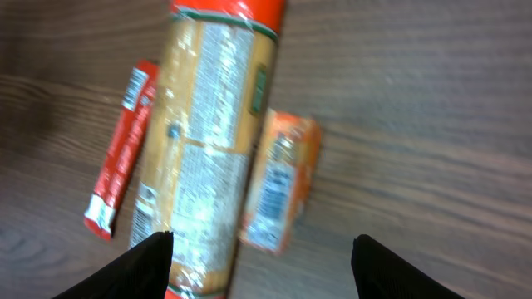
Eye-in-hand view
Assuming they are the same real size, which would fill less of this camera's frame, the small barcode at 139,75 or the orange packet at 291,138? The small barcode
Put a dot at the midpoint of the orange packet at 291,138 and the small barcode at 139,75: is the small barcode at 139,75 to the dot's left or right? Left
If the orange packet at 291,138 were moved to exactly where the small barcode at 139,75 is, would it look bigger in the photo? No
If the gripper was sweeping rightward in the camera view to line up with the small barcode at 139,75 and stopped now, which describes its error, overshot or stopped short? Overshot
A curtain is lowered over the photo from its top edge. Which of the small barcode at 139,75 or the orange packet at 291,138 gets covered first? The small barcode
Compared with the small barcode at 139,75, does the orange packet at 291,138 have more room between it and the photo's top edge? Yes
